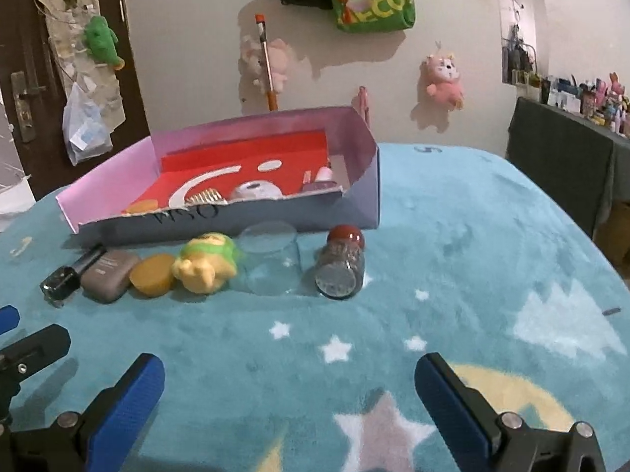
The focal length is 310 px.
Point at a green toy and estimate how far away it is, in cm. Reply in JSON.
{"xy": [101, 39], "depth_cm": 75.0}
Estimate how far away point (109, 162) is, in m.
0.325
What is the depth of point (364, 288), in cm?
18.5
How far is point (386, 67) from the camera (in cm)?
103.6
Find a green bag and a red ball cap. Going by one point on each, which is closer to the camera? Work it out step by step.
Green bag: at (368, 12), depth ≈ 78.8 cm
Red ball cap: at (344, 232), depth ≈ 19.6 cm
Depths: 19.6 < 78.8
Closer: red ball cap
